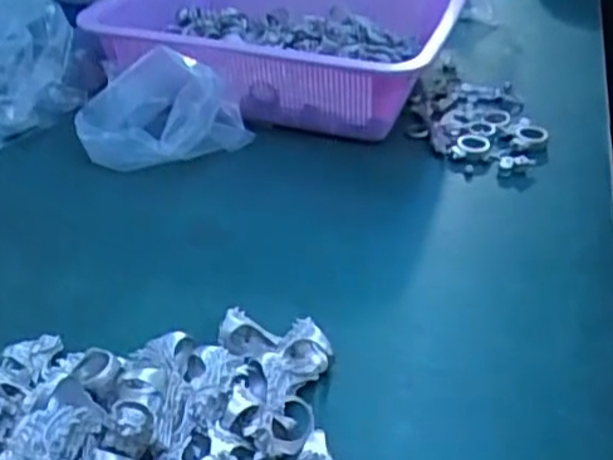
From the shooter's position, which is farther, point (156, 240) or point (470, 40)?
point (470, 40)

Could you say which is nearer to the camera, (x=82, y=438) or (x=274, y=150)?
(x=82, y=438)

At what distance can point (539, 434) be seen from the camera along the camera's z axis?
1.258 feet

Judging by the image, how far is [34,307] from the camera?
462 mm

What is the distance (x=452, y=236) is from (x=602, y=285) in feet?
0.319

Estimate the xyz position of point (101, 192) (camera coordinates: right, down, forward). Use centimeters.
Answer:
(-15.2, -2.7, 55.1)

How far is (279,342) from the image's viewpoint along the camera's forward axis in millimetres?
414

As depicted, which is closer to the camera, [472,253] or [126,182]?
[472,253]

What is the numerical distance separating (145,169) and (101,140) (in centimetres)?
4.4

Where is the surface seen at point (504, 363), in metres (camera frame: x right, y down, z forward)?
(0.108, 0.073, 0.417)

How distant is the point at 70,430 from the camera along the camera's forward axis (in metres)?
0.321

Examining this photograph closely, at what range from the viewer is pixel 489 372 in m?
0.412

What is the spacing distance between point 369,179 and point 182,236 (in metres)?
0.148

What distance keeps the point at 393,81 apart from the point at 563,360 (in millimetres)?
232

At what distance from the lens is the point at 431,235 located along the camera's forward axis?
1.675ft

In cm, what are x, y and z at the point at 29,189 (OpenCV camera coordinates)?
(-20.8, -3.1, 55.7)

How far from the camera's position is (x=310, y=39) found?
2.311 ft

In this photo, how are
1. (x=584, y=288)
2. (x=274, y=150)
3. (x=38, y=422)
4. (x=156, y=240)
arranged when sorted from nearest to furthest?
(x=38, y=422) → (x=584, y=288) → (x=156, y=240) → (x=274, y=150)

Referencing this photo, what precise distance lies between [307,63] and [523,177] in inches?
6.98

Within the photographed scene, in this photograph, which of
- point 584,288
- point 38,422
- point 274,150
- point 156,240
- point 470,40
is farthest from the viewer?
point 470,40

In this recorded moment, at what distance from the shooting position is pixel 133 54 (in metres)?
0.610

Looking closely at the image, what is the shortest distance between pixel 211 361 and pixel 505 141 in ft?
1.026

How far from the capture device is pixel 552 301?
453mm
